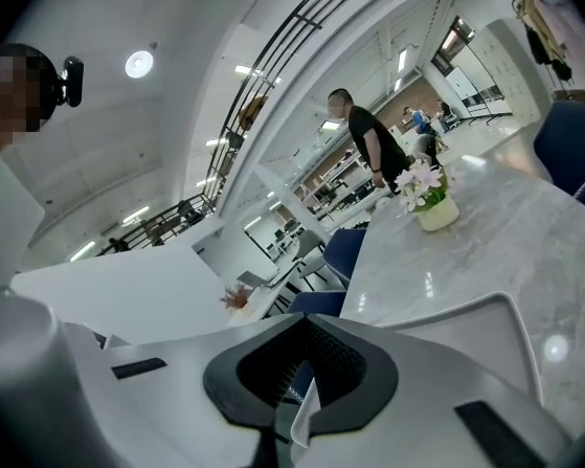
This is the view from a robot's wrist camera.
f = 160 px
Q: Which is more close to camera, the spot at pixel (344, 282) or the spot at pixel (361, 110)? Tell me briefly.
A: Looks like the spot at pixel (344, 282).
Q: Roughly how much farther back than the spot at pixel (366, 246) is the spot at pixel (198, 269)? Roughly is fine. Tell me briefly.
A: 1.8 m.
Q: From the camera, how far is the spot at pixel (316, 231)? Roughly is fine. Tell me briefly.
A: Estimated at 3.1 m.
